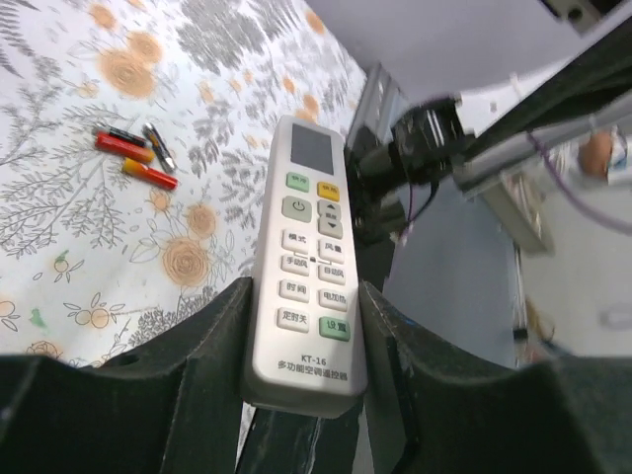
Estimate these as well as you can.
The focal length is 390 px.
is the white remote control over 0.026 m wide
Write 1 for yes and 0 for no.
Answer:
1
